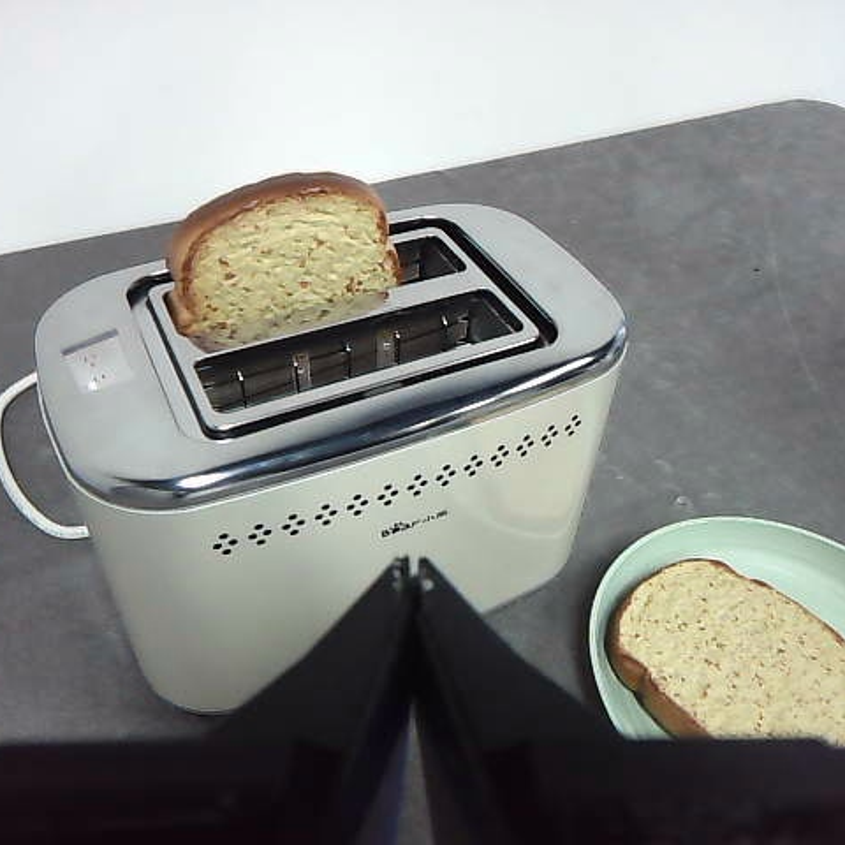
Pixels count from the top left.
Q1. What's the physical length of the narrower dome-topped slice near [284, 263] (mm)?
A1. 99 millimeters

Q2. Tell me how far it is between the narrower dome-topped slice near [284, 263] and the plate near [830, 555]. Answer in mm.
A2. 349 millimeters

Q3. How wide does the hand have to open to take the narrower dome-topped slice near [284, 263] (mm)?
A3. 64 millimeters

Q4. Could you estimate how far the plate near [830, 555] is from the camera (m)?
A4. 0.46 meters

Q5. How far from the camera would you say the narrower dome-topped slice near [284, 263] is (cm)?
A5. 36 centimeters

